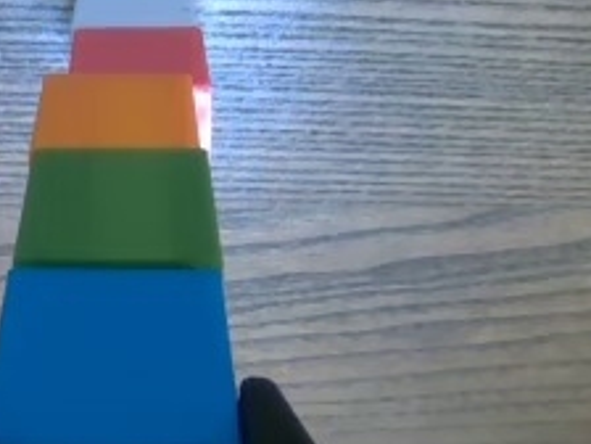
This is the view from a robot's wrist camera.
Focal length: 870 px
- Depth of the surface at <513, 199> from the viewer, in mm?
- Roughly 238 mm from the viewpoint.
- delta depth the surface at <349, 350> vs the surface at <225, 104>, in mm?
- Something like 53 mm.
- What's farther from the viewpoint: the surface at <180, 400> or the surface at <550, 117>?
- The surface at <550, 117>, it's more distant.
